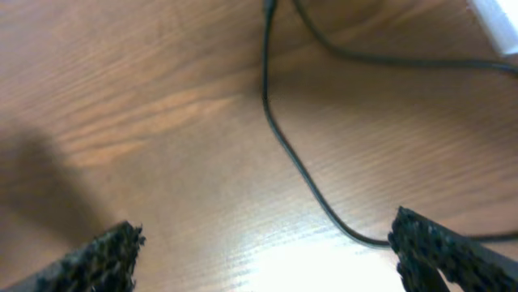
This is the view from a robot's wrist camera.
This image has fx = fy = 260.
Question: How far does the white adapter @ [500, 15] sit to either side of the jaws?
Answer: 17 centimeters right

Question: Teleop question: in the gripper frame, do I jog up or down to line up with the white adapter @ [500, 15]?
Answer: up

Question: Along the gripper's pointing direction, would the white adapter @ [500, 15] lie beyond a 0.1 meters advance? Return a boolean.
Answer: true

